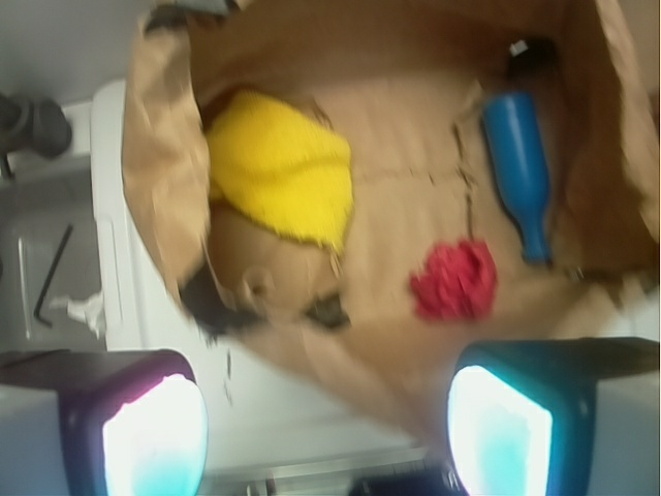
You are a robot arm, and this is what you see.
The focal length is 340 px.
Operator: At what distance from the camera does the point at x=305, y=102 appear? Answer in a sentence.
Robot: It's roughly 0.235 meters from the lens.
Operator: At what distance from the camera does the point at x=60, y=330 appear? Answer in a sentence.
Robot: It's roughly 0.291 meters from the lens.
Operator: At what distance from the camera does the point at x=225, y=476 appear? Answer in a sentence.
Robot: It's roughly 0.223 meters from the lens.
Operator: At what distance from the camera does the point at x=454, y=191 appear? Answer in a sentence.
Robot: It's roughly 0.236 meters from the lens.
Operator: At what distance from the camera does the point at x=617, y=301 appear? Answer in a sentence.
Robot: It's roughly 0.114 meters from the lens.
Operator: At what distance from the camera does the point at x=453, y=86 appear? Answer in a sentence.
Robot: It's roughly 0.235 meters from the lens.
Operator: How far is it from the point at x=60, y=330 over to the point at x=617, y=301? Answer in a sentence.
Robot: I get 0.384 meters.
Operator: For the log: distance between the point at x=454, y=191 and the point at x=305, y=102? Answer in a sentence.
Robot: It's about 0.121 meters.
